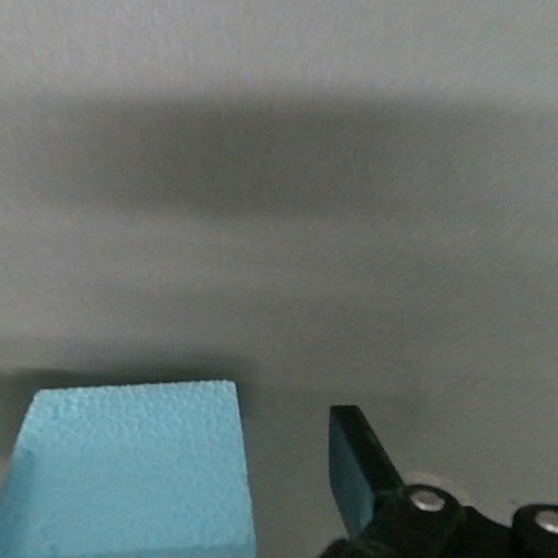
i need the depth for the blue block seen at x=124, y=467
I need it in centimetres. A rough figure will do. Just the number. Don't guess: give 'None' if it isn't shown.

14

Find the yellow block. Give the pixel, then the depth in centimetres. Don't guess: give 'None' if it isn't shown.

None

